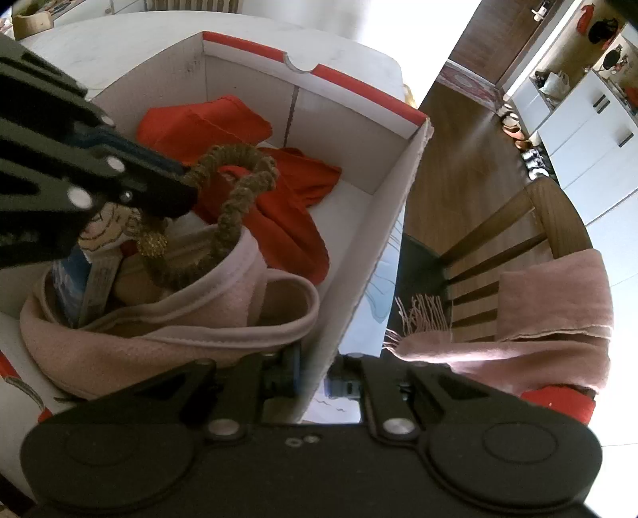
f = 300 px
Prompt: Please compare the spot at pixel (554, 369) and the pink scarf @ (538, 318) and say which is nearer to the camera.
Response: The spot at pixel (554, 369) is closest.

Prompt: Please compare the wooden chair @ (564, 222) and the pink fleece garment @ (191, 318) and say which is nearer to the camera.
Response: The pink fleece garment is closest.

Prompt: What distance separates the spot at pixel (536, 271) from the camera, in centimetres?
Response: That's 36.6 centimetres.

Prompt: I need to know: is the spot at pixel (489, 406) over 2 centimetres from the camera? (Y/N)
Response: Y

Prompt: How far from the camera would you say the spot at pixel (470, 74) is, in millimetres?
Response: Close to 2062 millimetres.

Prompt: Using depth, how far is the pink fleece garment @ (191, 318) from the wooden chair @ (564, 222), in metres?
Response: roughly 0.502 metres

